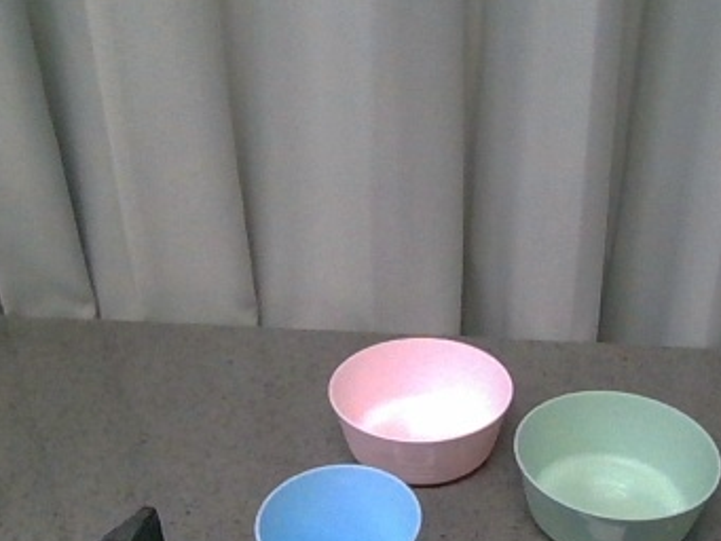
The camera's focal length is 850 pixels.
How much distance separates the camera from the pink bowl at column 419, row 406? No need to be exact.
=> The pink bowl at column 419, row 406 sits about 593 millimeters away.
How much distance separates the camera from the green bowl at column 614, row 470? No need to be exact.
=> The green bowl at column 614, row 470 sits about 518 millimeters away.
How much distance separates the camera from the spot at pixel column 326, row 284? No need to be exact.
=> The spot at pixel column 326, row 284 sits about 693 millimeters away.
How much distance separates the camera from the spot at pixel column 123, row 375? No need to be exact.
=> The spot at pixel column 123, row 375 sits about 660 millimeters away.
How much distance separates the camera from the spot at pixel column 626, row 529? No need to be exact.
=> The spot at pixel column 626, row 529 sits about 428 millimeters away.
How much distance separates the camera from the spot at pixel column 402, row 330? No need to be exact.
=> The spot at pixel column 402, row 330 sits about 693 millimeters away.
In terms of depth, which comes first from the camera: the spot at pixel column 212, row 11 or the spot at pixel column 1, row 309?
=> The spot at pixel column 212, row 11 is in front.
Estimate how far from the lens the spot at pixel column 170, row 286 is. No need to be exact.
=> 708 millimeters, roughly.
